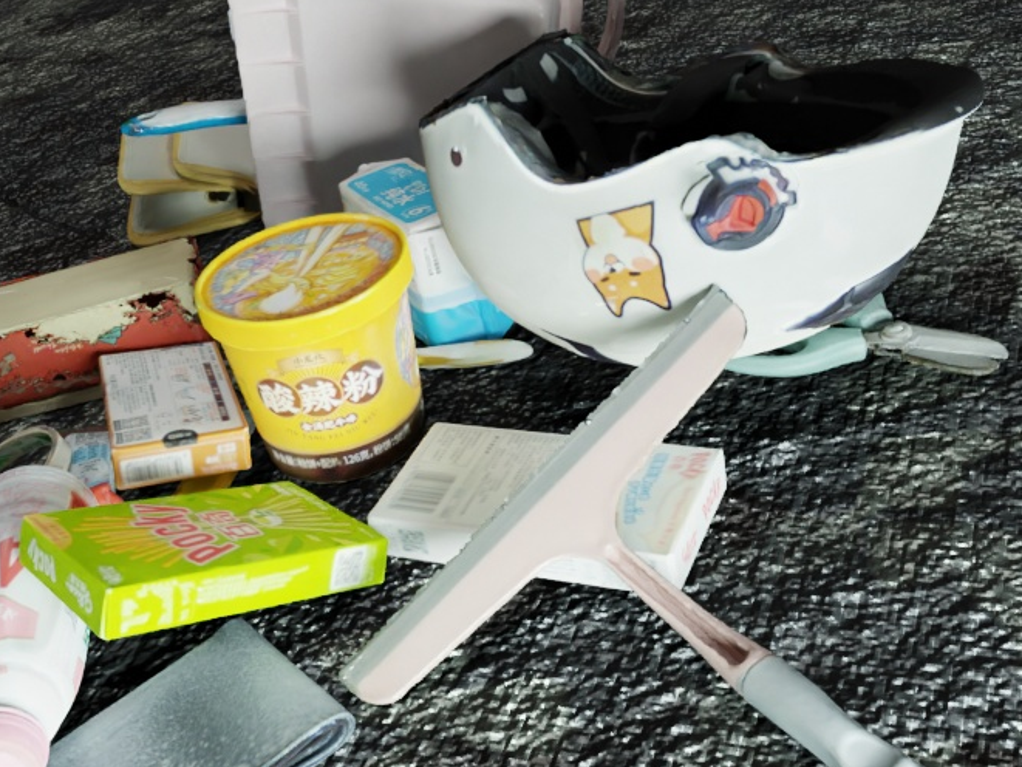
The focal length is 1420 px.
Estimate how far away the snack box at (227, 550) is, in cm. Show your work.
Edge pixels: (38, 581), (382, 536)
Real span ≈ 16.5 cm
Apparent span = sqrt((382 - 38)^2 + (581 - 536)^2) = 347 px
Depth = focal length * real span / apparent span = 1420 * 16.5 / 347 = 67.5 cm
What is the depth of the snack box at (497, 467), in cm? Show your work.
Edge pixels: (383, 492), (711, 523)
Real span ≈ 16.1 cm
Apparent span = sqrt((711 - 383)^2 + (523 - 492)^2) = 329 px
Depth = focal length * real span / apparent span = 1420 * 16.1 / 329 = 69.5 cm
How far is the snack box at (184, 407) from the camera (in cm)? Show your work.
Edge pixels: (109, 442), (249, 425)
Real span ≈ 8.2 cm
Apparent span = sqrt((249 - 109)^2 + (442 - 425)^2) = 141 px
Depth = focal length * real span / apparent span = 1420 * 8.2 / 141 = 82.6 cm
